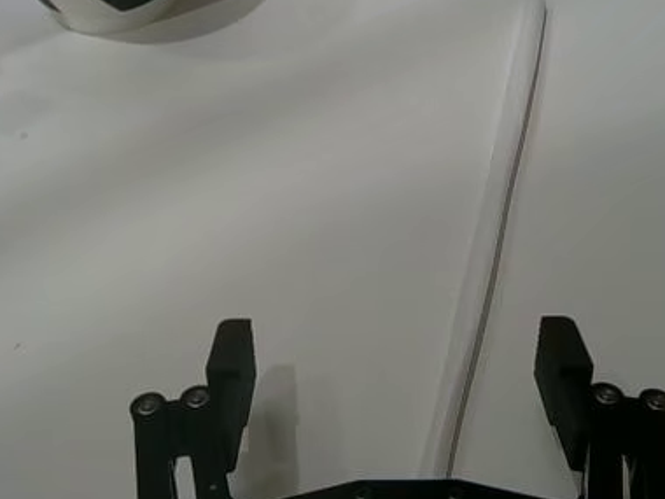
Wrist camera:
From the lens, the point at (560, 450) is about 18.2 cm away.
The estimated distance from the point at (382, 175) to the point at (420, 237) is 2.8 cm.
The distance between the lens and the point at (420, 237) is 22.1 cm.
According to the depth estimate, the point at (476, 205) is 22.6 cm from the camera.
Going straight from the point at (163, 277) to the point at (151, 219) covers 2.4 cm.
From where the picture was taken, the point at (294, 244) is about 22.2 cm away.
